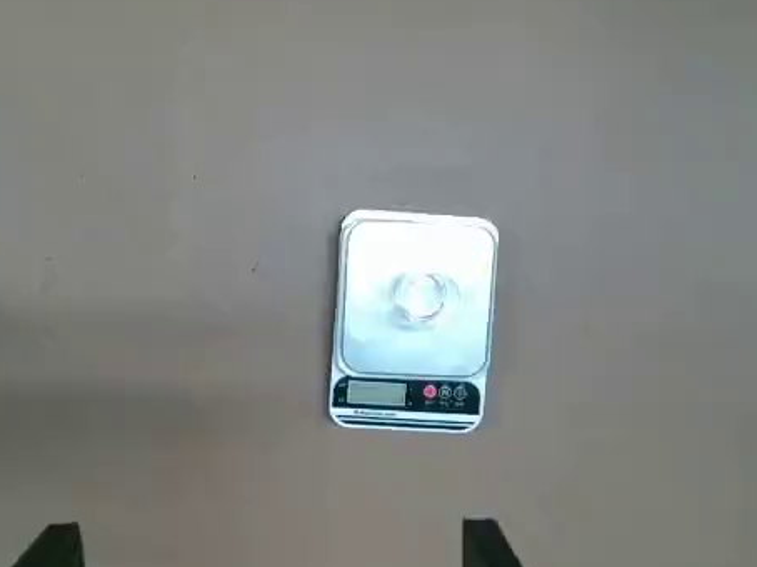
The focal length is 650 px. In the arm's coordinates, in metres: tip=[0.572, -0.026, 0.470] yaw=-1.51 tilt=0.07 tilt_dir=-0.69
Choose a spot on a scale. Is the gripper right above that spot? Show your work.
Scale: at (417, 274)
Spot straight below the gripper: (283, 324)
Gap right in the picture ≈ 0.121 m
Gap up in the picture ≈ 0.048 m
Picture right, in the arm's axes = (cos(yaw), sin(yaw)) = (cos(-1.51), sin(-1.51)) = (0.061, -0.998)
Picture up, in the arm's axes = (-sin(yaw), cos(yaw)) = (0.998, 0.061)
Move = gap right × picture right + gap up × picture up = 0.121 × (0.061, -0.998) + 0.048 × (0.998, 0.061) = (0.055, -0.118) m
Goal = tip + move = (0.572, -0.026) + (0.055, -0.118) = (0.627, -0.144) m
Length of the move = √(0.055² + (-0.118)²) = 0.130 m
Lined up (within 0.02 m)? 0.130 ≥ 0.02, so no
